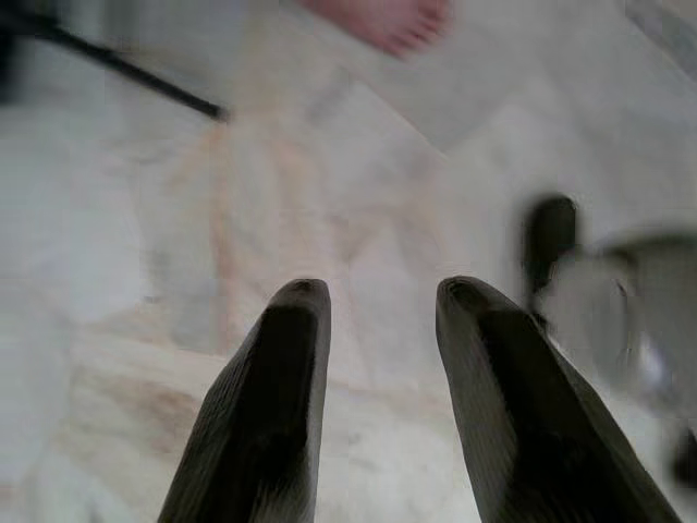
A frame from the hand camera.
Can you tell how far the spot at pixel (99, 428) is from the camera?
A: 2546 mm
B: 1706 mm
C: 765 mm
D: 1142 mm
C
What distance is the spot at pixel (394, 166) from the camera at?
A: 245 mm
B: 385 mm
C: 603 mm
C
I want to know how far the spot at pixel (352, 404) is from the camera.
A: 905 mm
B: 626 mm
B
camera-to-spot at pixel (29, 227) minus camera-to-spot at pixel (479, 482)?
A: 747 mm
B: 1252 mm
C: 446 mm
A
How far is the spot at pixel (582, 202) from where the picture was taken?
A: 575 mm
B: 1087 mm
A
